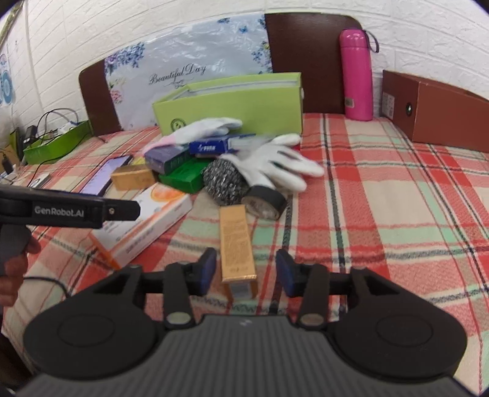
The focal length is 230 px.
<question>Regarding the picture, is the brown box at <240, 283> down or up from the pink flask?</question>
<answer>Down</answer>
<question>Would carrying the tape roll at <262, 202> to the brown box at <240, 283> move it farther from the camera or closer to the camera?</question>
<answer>Closer</answer>
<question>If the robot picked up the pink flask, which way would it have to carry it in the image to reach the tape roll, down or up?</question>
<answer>Down</answer>
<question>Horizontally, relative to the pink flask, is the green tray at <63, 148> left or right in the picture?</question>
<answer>Left</answer>
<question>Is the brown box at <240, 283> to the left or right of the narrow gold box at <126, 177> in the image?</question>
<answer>Right</answer>
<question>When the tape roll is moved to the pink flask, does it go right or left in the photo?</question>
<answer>Right</answer>
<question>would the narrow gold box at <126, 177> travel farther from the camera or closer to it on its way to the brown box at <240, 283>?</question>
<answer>Closer</answer>
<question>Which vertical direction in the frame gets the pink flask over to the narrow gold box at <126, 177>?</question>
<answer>Down</answer>
